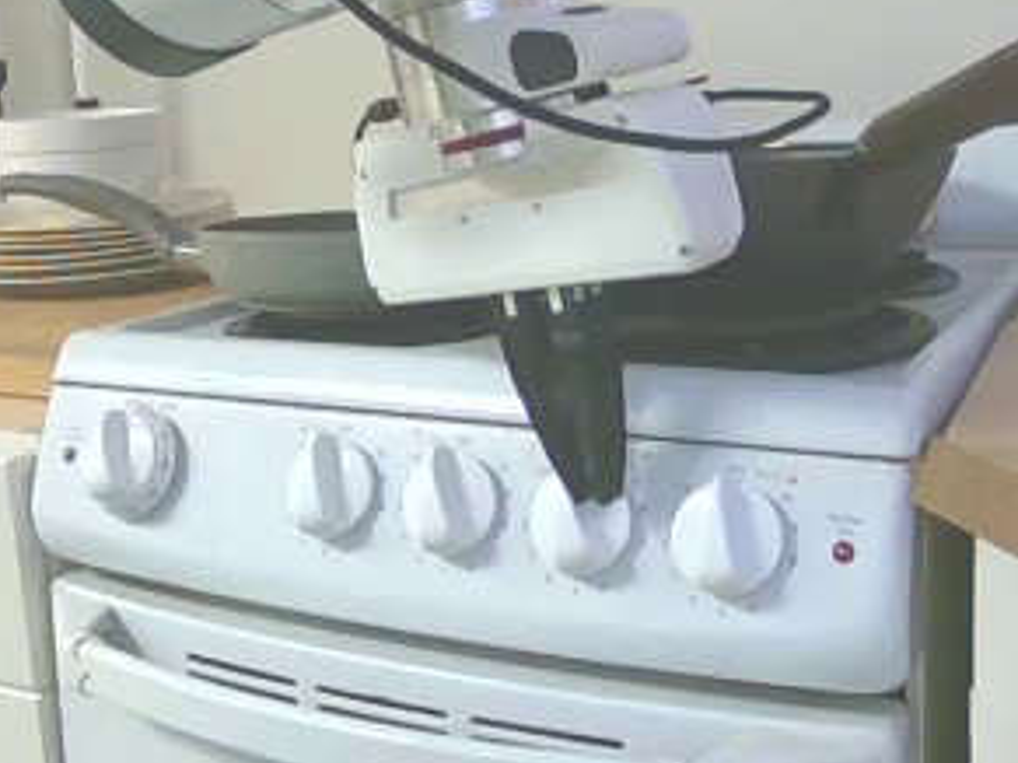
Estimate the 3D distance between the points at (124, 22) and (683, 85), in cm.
22.0
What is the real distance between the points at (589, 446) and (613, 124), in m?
0.149
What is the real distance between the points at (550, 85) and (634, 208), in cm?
5.8
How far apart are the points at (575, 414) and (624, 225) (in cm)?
9.8
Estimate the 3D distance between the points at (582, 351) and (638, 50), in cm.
13.4
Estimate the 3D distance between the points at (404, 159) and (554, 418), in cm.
13.4
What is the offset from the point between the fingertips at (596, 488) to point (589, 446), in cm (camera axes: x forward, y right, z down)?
-1.9, -0.4, -2.1
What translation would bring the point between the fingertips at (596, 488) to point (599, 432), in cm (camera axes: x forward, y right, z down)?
-1.5, 0.0, -2.7
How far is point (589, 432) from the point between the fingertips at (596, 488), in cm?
3.4
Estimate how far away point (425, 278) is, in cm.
63.9
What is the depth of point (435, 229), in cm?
62.7
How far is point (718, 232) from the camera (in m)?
0.535
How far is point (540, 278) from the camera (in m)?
0.589
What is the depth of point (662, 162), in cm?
52.5
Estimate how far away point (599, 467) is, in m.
0.605
